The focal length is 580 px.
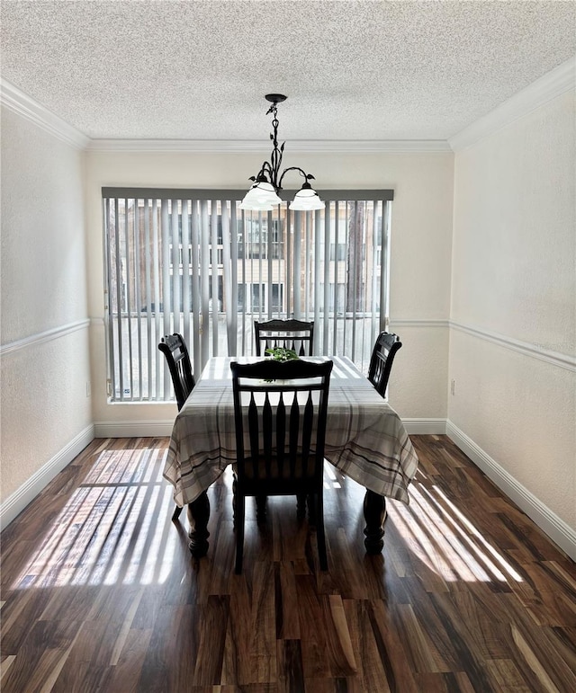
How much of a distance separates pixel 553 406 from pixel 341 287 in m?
2.26

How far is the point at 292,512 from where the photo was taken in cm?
346

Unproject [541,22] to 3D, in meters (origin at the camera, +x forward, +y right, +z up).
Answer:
(2.41, 1.06, 1.35)

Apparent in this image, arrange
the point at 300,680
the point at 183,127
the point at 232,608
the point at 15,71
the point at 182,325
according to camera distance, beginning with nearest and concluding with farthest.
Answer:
1. the point at 300,680
2. the point at 232,608
3. the point at 15,71
4. the point at 183,127
5. the point at 182,325

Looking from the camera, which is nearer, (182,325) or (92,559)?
(92,559)

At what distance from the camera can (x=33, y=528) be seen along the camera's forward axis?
10.6 ft

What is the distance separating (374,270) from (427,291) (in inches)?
19.6

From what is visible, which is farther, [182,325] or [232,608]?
[182,325]

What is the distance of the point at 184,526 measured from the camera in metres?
3.28

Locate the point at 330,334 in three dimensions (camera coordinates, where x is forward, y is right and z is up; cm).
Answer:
(507, 37, 10)

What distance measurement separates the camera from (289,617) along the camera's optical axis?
7.95ft

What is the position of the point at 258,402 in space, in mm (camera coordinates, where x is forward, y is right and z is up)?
(2943, -149, -284)

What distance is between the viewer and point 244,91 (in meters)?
3.34

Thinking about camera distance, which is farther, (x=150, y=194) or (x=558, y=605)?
(x=150, y=194)

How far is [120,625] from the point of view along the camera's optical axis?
2.35m

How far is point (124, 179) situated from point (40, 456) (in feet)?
7.78

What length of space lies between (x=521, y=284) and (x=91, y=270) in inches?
133

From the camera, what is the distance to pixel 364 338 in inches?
199

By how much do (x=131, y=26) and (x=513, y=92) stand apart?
219 centimetres

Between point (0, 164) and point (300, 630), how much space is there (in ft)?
9.40

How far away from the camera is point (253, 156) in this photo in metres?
4.82

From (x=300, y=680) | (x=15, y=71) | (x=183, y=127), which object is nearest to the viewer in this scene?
(x=300, y=680)

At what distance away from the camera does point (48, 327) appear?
395 cm
